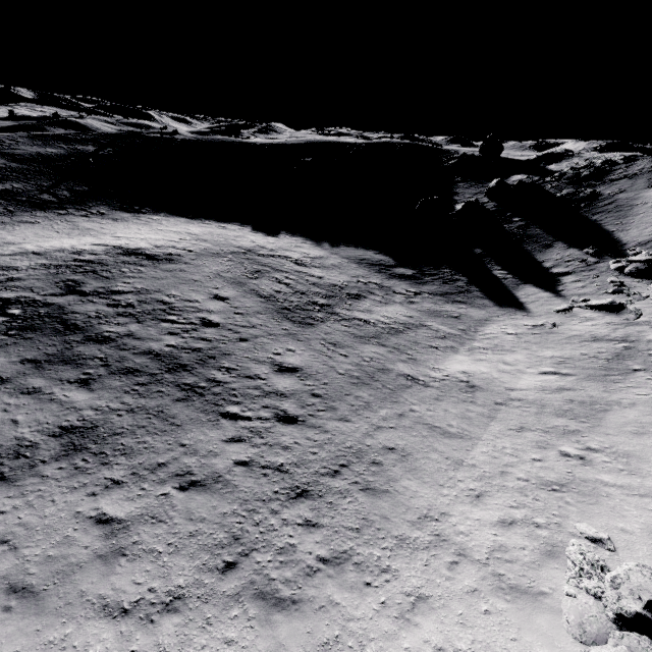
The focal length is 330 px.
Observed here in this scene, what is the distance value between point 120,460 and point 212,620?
5.83 m

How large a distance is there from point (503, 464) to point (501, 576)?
4147 millimetres

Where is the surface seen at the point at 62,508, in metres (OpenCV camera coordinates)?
(-7.49, 5.20, 9.27)

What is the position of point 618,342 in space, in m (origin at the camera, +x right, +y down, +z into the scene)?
(15.51, 0.89, 17.27)

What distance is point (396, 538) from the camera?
9.38m

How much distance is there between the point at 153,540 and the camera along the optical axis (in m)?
8.80

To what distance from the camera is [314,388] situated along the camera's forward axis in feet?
48.5

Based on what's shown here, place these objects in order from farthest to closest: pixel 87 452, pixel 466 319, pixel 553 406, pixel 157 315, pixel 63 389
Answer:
1. pixel 466 319
2. pixel 157 315
3. pixel 553 406
4. pixel 63 389
5. pixel 87 452

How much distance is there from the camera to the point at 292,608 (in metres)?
7.74

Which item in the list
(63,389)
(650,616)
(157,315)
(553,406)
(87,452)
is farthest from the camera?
(157,315)

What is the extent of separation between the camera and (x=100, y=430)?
11.7 metres

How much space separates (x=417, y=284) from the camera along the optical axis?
26.5 metres

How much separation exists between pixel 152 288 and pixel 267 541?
17003 millimetres

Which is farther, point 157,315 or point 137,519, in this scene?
point 157,315

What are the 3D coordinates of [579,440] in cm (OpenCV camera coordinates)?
(959, 434, 1235)

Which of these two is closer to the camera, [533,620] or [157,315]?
[533,620]

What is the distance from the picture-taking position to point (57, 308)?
17.8 m

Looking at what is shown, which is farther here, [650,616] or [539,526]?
[539,526]

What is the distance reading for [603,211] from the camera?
29.1m

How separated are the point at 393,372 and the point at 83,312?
16936mm

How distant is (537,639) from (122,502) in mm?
11002

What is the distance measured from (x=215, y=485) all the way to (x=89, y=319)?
12523mm

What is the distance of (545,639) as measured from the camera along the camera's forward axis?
7094 mm
